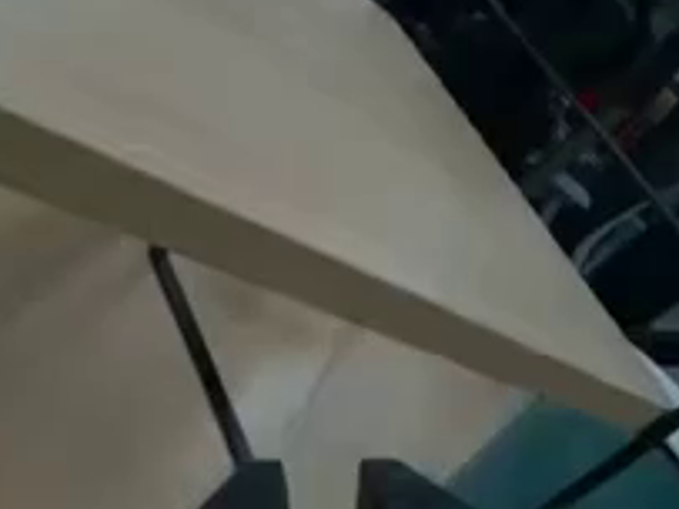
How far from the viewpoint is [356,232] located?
0.21 m

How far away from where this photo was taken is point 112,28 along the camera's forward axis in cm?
19.6

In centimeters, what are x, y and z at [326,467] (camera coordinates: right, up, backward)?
(-0.7, -9.2, -46.7)

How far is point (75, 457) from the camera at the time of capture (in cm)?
34.6

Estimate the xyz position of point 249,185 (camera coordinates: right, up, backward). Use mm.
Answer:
(-16, 12, -188)

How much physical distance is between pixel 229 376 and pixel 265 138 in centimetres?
25.7

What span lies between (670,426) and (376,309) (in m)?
0.15

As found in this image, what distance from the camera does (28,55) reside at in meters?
0.16

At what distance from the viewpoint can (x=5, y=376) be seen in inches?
13.62

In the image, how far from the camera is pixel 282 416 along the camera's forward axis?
18.49 inches

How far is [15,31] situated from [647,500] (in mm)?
342

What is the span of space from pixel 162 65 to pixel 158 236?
44mm

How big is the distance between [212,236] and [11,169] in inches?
1.51

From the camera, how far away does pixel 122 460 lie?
1.192ft

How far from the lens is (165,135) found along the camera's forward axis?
7.02 inches

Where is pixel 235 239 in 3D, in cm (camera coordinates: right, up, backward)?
(-1.8, 0.2, -18.0)

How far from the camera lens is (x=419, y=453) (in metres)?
0.55
